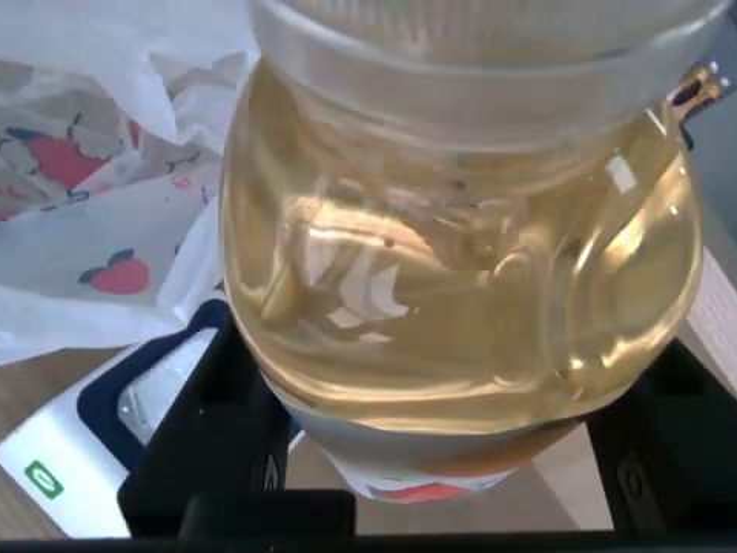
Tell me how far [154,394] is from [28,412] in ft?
0.23

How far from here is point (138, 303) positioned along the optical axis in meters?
0.20

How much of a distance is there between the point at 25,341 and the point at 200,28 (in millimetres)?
184

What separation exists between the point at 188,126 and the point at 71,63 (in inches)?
2.60

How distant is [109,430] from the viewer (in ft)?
0.70

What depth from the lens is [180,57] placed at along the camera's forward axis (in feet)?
0.93

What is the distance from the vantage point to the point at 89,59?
280 millimetres

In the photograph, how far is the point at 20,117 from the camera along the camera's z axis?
0.954ft

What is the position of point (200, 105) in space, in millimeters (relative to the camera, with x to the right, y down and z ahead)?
(-100, -102, 301)

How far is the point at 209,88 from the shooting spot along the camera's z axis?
11.65 inches

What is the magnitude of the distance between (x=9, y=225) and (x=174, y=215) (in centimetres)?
6.9

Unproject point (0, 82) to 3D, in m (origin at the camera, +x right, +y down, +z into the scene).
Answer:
(-0.204, -0.108, 0.281)

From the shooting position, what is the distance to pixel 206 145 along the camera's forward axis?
0.985 feet

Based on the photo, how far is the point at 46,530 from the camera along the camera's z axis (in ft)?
0.76

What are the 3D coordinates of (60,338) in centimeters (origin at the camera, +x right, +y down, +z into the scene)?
(-11.0, 2.2, 18.2)

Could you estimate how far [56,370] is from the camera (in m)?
0.26
